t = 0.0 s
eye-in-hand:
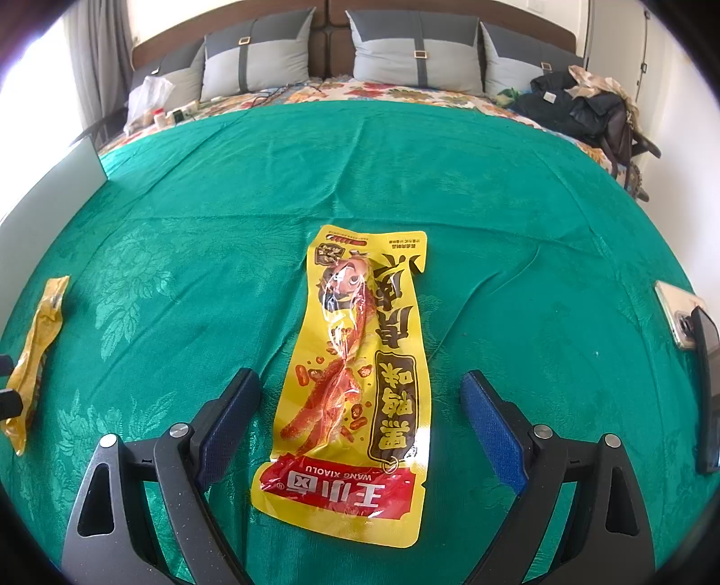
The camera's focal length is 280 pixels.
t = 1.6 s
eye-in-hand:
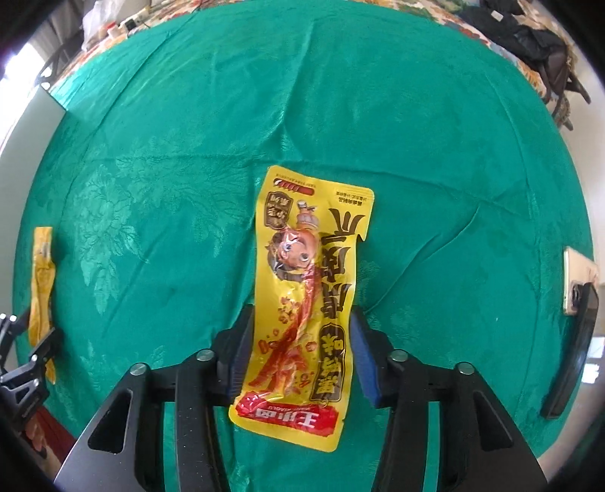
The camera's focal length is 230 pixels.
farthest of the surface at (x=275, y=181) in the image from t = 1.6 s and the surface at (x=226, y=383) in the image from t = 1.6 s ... the surface at (x=275, y=181) in the image from t = 1.6 s
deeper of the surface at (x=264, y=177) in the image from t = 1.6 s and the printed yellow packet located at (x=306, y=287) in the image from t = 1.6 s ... the surface at (x=264, y=177) in the image from t = 1.6 s
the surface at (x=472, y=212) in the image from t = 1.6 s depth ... 13.5 cm
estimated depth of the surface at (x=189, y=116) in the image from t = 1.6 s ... 16.1 cm
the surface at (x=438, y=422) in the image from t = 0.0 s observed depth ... 10.5 cm
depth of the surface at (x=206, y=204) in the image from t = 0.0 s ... 20.9 cm
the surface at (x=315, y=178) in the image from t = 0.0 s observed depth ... 22.3 cm
